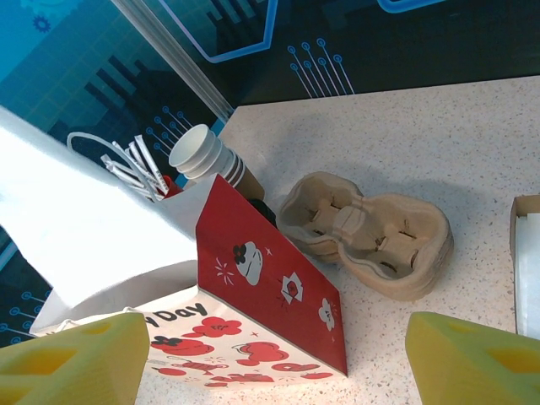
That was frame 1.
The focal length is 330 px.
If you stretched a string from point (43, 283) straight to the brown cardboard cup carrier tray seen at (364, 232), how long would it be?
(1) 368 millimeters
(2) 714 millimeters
2
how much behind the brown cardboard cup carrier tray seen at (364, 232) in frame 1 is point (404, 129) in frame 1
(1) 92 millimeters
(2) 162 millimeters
2
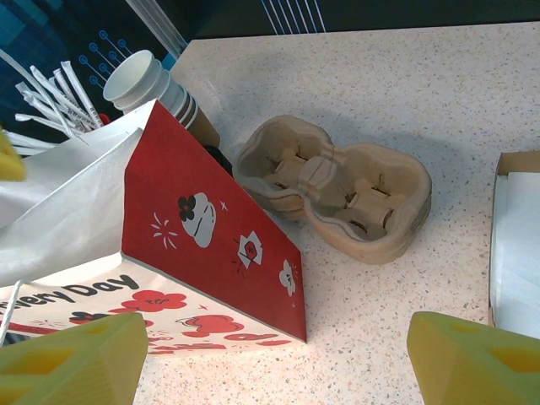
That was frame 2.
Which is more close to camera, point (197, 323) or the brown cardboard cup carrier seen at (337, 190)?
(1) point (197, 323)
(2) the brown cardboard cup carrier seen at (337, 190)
1
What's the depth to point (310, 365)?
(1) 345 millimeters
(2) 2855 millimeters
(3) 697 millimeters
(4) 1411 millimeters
1
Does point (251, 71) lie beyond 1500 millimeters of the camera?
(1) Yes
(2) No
2
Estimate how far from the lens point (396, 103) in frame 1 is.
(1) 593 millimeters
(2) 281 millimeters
1
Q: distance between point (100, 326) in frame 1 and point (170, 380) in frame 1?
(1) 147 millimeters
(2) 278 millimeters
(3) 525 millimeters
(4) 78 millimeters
3
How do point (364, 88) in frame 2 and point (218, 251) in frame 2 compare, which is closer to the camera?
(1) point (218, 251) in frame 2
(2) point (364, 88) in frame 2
1
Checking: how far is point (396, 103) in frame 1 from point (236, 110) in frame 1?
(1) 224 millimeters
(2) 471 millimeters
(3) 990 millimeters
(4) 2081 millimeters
2
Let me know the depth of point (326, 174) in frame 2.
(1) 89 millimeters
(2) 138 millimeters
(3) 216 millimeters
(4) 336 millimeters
4
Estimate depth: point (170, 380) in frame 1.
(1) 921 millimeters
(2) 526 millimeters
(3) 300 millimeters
2
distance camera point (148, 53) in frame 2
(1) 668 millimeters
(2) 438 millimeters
2
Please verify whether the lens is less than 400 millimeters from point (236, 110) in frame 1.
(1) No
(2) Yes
1
